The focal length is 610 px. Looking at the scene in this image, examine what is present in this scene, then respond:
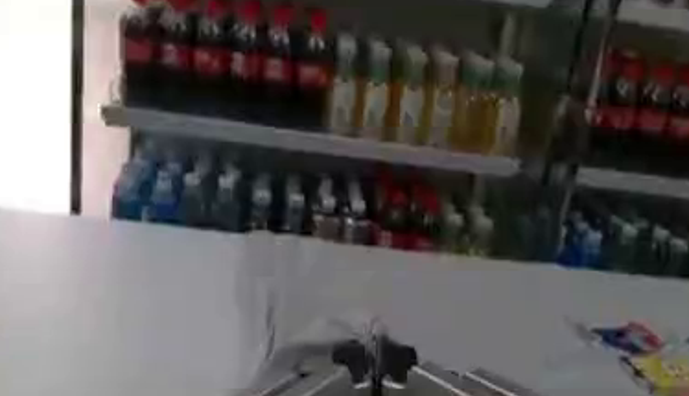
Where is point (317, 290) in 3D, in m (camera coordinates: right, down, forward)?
(-0.021, 0.071, 0.471)

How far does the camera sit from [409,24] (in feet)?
5.261

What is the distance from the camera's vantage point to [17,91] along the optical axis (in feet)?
6.109

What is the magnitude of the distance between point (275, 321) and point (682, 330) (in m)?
0.339

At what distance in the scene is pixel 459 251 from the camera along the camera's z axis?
4.594ft

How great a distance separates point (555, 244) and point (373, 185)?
43.7cm

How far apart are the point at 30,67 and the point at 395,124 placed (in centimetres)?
122.0

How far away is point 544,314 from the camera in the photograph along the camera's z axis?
0.493 m

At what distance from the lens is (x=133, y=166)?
136.6 cm

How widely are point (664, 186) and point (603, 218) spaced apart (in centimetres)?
16.5

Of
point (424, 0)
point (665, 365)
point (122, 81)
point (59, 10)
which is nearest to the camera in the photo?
point (665, 365)

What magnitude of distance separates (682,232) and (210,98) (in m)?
1.180

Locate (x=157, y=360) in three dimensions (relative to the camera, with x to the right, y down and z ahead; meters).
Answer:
(-0.111, 0.096, 0.356)

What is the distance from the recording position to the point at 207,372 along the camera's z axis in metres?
0.352

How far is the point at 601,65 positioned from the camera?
1.154m

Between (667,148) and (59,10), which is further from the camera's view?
(59,10)

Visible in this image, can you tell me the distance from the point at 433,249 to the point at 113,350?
1.082 m

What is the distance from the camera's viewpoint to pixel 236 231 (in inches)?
52.74

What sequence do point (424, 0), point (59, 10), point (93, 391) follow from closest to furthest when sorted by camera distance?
point (93, 391) < point (424, 0) < point (59, 10)

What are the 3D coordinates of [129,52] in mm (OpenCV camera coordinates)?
(-435, -295, 1226)

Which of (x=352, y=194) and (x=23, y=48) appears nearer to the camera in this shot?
(x=352, y=194)

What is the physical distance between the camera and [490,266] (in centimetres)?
56.7

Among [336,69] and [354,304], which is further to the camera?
[336,69]
